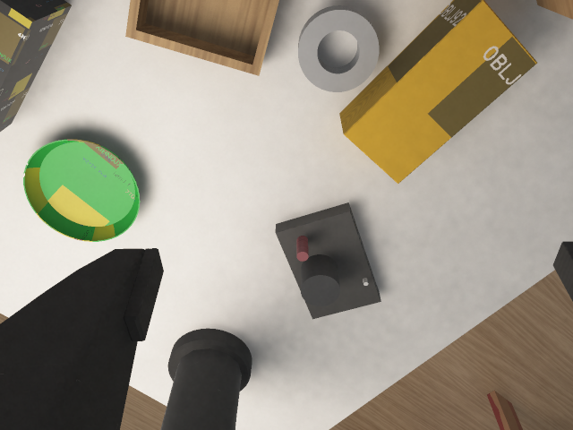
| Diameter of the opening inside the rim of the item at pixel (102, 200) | 9.9 cm |
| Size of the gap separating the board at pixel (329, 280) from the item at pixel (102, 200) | 12.3 cm |
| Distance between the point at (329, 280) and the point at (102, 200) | 22.0 cm |
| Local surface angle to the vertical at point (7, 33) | 90 degrees |
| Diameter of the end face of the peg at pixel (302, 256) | 1.0 cm |
